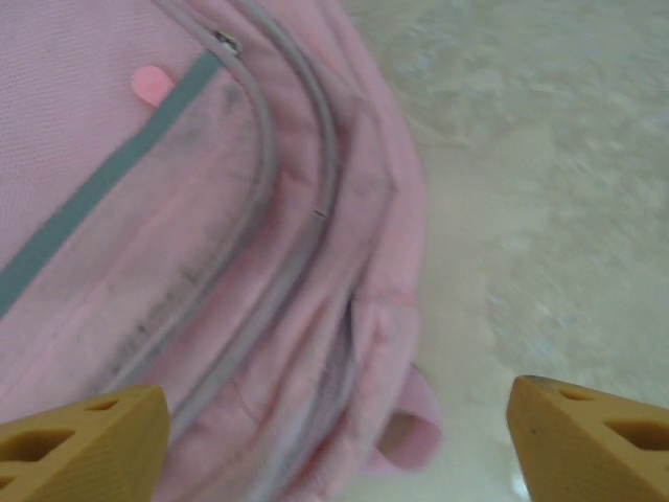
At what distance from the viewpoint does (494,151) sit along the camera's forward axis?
0.213 meters

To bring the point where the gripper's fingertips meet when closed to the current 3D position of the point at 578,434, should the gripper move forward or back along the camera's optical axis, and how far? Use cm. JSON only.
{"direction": "back", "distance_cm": 2.4}

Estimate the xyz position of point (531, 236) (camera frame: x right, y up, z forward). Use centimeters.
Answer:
(10.3, 0.7, 20.9)

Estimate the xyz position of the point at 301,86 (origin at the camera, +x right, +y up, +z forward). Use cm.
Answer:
(-1.4, 7.7, 19.2)

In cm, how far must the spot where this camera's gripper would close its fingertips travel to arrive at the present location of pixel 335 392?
7.9

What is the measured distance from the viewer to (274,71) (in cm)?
19.5

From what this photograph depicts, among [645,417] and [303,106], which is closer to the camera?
[645,417]

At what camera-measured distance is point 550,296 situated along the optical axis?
20.6 centimetres

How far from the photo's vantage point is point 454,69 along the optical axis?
0.714 feet

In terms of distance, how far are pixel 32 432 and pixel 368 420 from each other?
122 millimetres

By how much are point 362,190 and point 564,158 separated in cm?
11.3

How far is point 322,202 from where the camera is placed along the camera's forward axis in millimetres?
180

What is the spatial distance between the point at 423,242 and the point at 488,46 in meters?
0.115

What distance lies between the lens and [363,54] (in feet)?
0.680

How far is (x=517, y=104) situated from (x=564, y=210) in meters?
0.061

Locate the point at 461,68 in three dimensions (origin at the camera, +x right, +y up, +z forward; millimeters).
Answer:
(70, 97, 218)

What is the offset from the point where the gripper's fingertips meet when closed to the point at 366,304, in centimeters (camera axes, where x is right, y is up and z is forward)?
(1.3, 1.2, 7.9)

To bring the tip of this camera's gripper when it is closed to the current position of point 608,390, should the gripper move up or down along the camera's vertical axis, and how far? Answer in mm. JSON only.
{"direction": "down", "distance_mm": 34}

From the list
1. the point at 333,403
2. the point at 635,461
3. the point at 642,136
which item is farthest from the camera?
the point at 642,136

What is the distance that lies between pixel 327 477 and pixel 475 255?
0.125 meters

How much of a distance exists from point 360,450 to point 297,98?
0.515ft

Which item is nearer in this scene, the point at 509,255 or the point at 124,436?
the point at 124,436

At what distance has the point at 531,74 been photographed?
0.214m

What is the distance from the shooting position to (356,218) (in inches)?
7.13

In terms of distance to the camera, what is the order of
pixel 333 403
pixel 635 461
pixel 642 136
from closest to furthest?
pixel 635 461
pixel 333 403
pixel 642 136

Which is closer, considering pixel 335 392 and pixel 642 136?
pixel 335 392

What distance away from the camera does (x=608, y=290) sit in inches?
8.03
